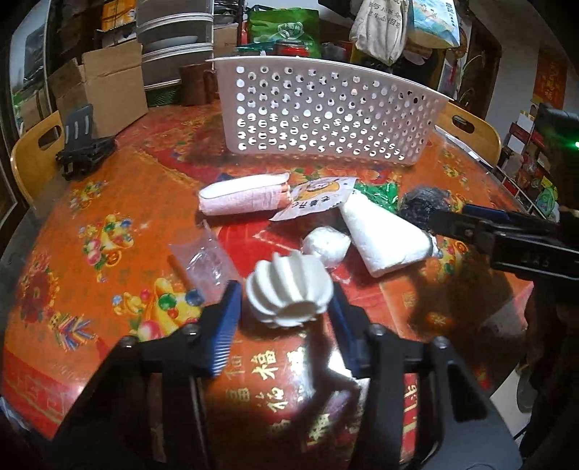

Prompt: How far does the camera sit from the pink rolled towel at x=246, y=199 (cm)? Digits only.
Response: 17.2

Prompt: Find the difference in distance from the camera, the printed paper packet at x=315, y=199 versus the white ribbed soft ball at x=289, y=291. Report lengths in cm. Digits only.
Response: 7.2

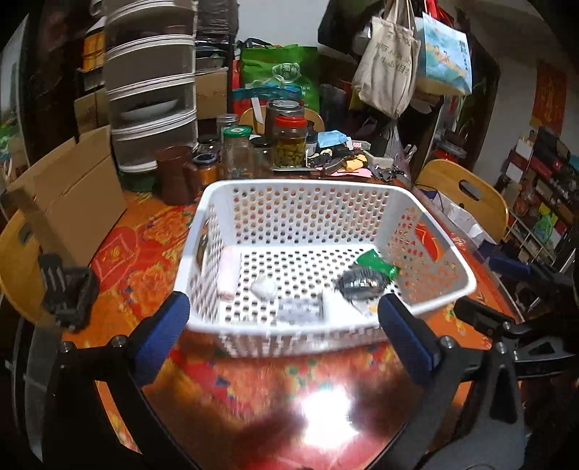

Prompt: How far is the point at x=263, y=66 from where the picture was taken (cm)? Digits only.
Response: 82.8

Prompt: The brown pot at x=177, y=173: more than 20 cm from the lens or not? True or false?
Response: True

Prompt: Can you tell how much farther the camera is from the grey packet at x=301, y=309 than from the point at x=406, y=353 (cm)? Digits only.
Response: 20.4

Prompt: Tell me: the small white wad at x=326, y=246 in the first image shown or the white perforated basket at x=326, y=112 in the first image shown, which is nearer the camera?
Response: small white wad

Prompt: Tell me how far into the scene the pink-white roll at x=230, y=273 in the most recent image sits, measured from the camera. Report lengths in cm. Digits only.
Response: 28.4

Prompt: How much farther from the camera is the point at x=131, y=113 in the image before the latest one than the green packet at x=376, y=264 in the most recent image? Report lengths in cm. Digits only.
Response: 5.4

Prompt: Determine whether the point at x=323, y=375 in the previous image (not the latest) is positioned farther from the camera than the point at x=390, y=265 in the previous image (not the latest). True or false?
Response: False

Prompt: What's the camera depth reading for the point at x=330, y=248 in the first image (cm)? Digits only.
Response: 13.8

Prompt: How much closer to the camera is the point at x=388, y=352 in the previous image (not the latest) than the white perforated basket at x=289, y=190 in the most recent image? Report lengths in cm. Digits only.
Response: 24.8

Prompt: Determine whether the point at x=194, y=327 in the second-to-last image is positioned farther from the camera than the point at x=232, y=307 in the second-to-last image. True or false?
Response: False

